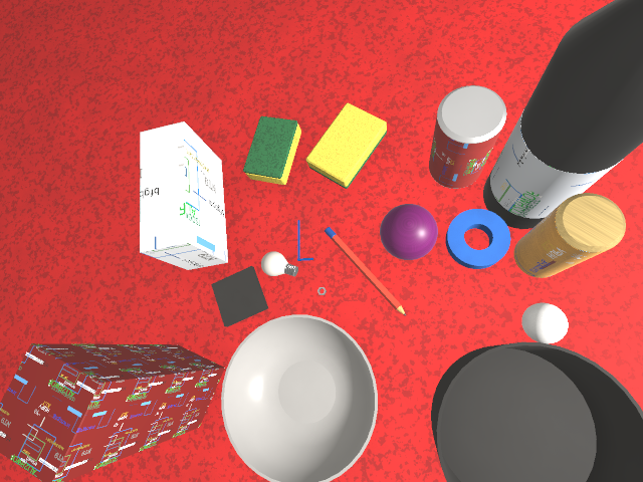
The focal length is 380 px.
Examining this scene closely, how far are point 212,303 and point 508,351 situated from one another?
36.6 centimetres

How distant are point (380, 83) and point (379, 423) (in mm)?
449

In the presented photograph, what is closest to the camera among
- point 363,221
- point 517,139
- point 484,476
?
point 517,139

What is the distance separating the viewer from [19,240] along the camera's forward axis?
1.964 feet

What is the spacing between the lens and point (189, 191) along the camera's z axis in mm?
446

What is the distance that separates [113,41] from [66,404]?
0.64 m

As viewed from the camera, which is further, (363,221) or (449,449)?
(363,221)

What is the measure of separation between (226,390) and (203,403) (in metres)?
0.05

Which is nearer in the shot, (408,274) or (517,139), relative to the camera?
(517,139)

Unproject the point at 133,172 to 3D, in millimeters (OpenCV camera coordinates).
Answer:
(-293, -107, 591)

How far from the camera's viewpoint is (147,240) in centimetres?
43.1

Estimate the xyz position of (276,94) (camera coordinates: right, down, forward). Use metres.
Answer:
(-0.068, -0.222, 0.578)

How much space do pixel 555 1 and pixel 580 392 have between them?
512 millimetres

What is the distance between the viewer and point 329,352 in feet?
1.49

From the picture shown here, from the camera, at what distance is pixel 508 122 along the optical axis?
0.50 meters

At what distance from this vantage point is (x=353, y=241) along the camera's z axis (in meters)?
0.49

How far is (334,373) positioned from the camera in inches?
17.77

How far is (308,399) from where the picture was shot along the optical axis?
0.45 meters

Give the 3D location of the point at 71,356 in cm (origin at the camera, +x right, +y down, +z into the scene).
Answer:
(-20.2, 9.4, 30.8)

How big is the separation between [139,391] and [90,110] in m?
0.52

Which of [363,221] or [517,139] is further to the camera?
[363,221]

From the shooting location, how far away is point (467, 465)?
0.40 m

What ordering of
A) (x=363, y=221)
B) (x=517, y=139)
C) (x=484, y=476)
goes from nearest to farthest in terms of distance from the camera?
1. (x=517, y=139)
2. (x=484, y=476)
3. (x=363, y=221)
